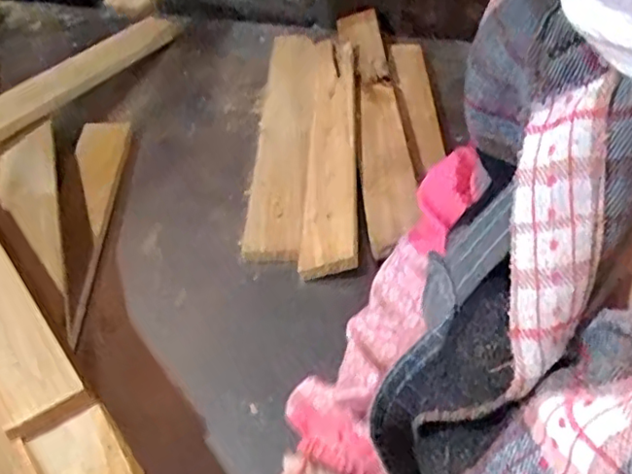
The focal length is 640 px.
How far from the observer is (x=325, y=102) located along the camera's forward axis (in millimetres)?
961

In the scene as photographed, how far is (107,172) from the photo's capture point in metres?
0.868

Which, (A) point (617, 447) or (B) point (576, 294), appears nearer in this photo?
(A) point (617, 447)

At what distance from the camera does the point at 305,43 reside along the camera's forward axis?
1061 mm

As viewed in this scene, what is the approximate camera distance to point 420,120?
0.936 metres

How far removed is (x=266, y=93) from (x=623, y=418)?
0.877 meters

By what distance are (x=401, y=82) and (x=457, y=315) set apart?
0.771 metres

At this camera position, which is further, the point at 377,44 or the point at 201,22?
the point at 201,22

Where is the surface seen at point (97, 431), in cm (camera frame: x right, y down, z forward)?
(-18.0, 16.1, 52.4)

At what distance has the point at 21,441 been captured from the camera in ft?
1.678

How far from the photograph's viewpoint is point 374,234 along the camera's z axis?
76.2 centimetres

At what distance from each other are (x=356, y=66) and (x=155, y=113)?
353mm

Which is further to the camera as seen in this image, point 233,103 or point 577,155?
point 233,103

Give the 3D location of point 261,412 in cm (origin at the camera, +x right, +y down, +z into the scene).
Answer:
(-5.5, 17.5, 63.4)

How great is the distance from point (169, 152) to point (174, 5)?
38.3 centimetres

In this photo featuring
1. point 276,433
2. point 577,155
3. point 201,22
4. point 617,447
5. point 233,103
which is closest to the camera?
point 617,447

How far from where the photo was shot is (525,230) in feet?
0.683

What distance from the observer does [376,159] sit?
0.846 m

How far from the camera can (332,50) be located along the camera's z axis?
105.6 cm

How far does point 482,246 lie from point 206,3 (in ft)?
3.782

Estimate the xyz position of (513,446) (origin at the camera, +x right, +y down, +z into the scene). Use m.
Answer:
(0.064, 0.068, 0.206)

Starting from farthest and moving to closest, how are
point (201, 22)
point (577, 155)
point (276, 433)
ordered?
point (201, 22) → point (276, 433) → point (577, 155)

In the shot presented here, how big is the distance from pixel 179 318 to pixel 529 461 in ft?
1.842
